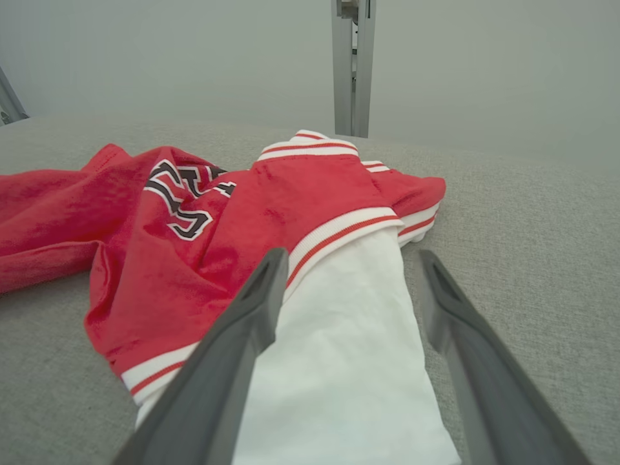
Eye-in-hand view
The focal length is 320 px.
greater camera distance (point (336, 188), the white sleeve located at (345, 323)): point (336, 188)
